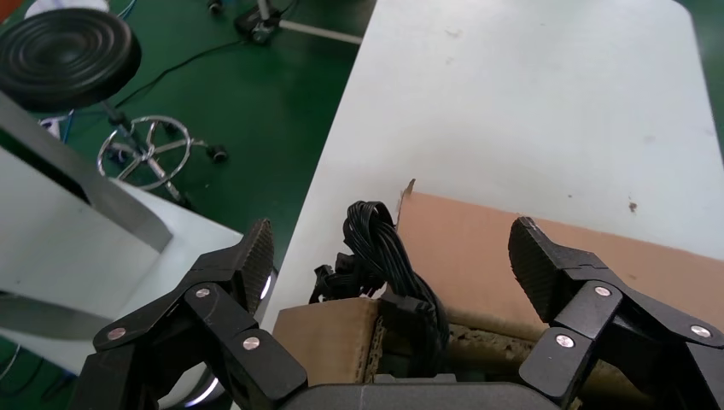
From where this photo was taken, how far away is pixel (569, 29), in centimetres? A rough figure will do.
About 67 centimetres.

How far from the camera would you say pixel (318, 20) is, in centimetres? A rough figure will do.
182 centimetres.

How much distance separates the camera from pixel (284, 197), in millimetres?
Roughly 1428 millimetres from the viewpoint.

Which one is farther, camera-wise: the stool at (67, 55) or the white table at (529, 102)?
The stool is more distant.

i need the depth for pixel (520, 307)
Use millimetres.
189 millimetres, roughly.

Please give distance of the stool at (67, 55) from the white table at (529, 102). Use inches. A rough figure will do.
Looks like 41 inches.

